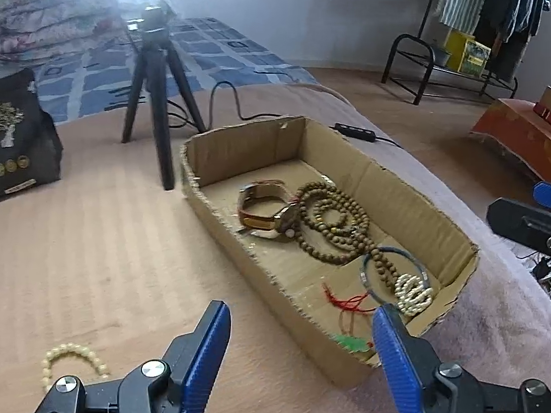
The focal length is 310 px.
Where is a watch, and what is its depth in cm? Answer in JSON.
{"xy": [279, 222], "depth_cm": 28.2}
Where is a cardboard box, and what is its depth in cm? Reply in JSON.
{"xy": [296, 152], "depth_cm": 38.5}
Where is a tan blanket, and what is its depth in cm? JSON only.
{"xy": [100, 258], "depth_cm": 24.3}
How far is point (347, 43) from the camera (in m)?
1.735
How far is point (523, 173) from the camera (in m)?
1.312
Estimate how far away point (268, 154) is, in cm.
36.0
